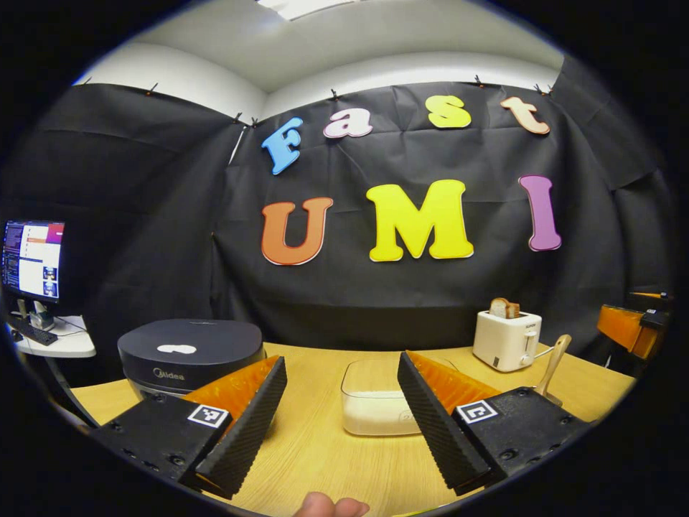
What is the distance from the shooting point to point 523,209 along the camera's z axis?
0.527 meters

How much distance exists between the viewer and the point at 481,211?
58.1cm

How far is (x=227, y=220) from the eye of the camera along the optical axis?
91.6cm

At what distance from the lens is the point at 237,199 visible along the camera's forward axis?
93.4cm

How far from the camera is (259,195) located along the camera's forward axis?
0.928m

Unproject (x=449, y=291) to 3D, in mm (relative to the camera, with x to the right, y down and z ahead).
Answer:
(308, 108, 610)

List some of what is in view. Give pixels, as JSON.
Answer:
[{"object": "dark round rice cooker", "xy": [191, 356]}, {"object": "white side desk", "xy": [69, 342]}, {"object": "light wooden table", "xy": [319, 453]}, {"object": "pale wooden spoon", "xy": [552, 368]}]

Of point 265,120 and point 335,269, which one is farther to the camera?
point 265,120

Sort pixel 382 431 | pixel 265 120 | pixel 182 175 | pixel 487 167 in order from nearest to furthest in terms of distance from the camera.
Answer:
pixel 382 431, pixel 487 167, pixel 182 175, pixel 265 120

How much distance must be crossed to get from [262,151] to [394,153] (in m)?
0.675

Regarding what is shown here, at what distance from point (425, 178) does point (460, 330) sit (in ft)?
1.822

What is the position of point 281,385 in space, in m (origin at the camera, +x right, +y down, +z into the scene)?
(-0.043, 0.099, 0.130)

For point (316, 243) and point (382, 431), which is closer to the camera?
point (382, 431)

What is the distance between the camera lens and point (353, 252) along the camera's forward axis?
733 mm

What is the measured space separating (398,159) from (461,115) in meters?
0.349

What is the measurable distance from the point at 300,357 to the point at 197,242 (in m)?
0.706

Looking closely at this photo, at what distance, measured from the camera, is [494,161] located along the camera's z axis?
56.5cm

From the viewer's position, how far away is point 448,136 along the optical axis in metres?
0.626
